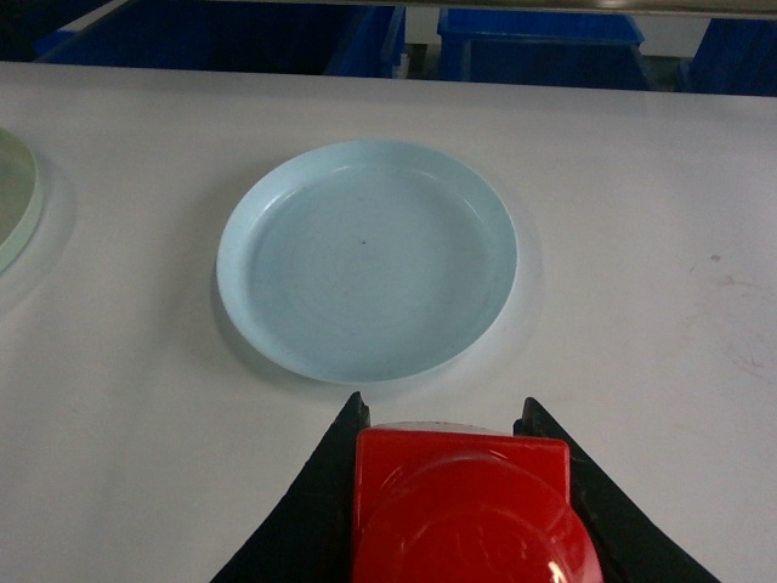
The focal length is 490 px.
Q1. How wide is the pale blue plate at (x=368, y=256) from the gripper's point of view?
A1. 18.2 cm.

Q2. how far apart the pale blue plate at (x=368, y=256) and the red block at (x=469, y=503)
A2. 25.6 cm.

Q3. Distance of the red block at (x=469, y=503) from the lens?
A3. 6.3 cm.

